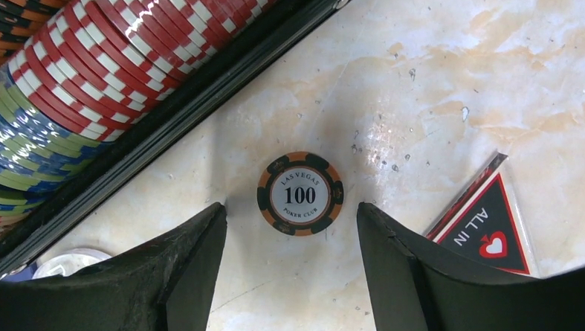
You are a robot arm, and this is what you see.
1. The spot at pixel (376, 18) vs the spot at pixel (196, 250), which is nearer the lens?
The spot at pixel (196, 250)
2. How far does the spot at pixel (401, 94) lie from the point of view of this shot, in inches?
5.6in
3. farther from camera: the spot at pixel (485, 220) or the spot at pixel (502, 285)?
The spot at pixel (485, 220)
4. Could you estimate how much farther the spot at pixel (25, 272) is from the camera than the spot at pixel (24, 122), in inches?
2.2in
5. What distance is there between the spot at pixel (196, 250) and the spot at pixel (376, 18), in inches?
4.6in
6. distance the spot at pixel (401, 94) and the spot at pixel (502, 285)
[inches]
4.3in
7. Distance from the spot at pixel (24, 122) to the spot at pixel (25, 272), in inches?
3.8in
